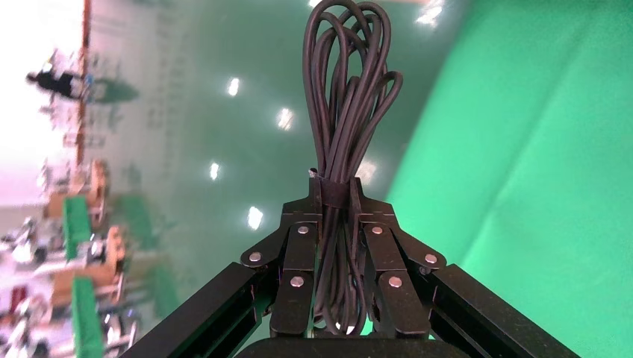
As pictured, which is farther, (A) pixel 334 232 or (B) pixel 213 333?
(A) pixel 334 232

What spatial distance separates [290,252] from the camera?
10.9cm

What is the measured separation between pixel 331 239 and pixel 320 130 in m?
0.052

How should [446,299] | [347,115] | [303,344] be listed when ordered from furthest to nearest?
[347,115] → [446,299] → [303,344]

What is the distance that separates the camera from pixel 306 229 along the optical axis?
12.2 cm

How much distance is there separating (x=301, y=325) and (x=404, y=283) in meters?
0.033

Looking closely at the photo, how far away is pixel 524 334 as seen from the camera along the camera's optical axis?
0.258 feet

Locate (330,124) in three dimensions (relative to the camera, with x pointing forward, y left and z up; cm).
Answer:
(15.8, -0.6, 2.8)

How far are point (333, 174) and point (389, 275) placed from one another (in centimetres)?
6.6

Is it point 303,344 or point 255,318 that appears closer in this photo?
point 303,344

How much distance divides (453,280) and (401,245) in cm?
2.2

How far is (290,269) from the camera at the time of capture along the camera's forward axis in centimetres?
10.0

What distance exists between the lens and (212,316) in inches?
3.31

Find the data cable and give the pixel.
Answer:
[340, 134]

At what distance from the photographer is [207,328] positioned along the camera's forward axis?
0.085 m

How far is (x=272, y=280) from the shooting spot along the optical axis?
10.9 cm

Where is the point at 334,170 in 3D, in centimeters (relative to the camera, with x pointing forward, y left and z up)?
(15.3, -0.8, 0.6)

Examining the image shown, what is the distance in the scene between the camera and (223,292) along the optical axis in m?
0.092
